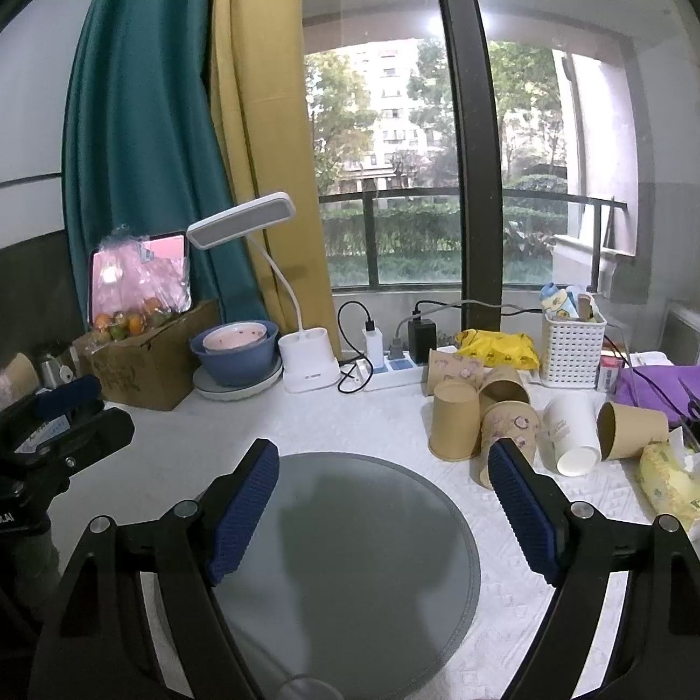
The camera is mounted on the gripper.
In this wrist-camera shot, is the desk lamp to the right or the left of the plain brown paper cup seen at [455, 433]?
Answer:
Left.
hey, quick one: if someone slid the plain brown paper cup over to the desk lamp, would it be getting closer to the camera or farther from it?
Answer:
Farther.
Is the width of the plain brown paper cup too great for fingers that open to 4.3 centimeters?
Answer:
Yes.
